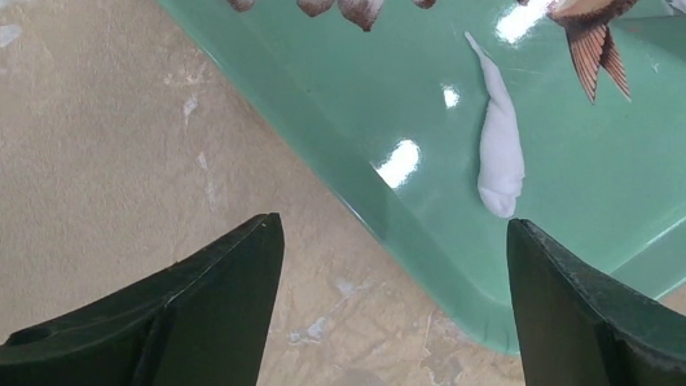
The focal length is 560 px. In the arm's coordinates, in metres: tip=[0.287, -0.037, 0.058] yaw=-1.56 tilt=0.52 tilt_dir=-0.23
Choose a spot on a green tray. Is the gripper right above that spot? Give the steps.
Green tray: at (667, 171)
Going straight down, the gripper lands at: (379, 165)
Offset right in the picture ≈ 0.112 m
Offset up in the picture ≈ -0.009 m
Picture right, in the arm's axes = (cos(yaw), sin(yaw)) = (cos(-1.56), sin(-1.56)) = (0.011, -1.000)
Picture up, in the arm's axes = (-sin(yaw), cos(yaw)) = (1.000, 0.011)
Move = offset right × picture right + offset up × picture up = 0.112 × (0.011, -1.000) + (-0.009) × (1.000, 0.011) = (-0.008, -0.112) m
Target = tip + move = (0.287, -0.037) + (-0.008, -0.112) = (0.279, -0.149) m
Length of the move = √((-0.008)² + (-0.112)²) = 0.112 m
Lined up (within 0.02 m)? 0.112 ≥ 0.02, so no
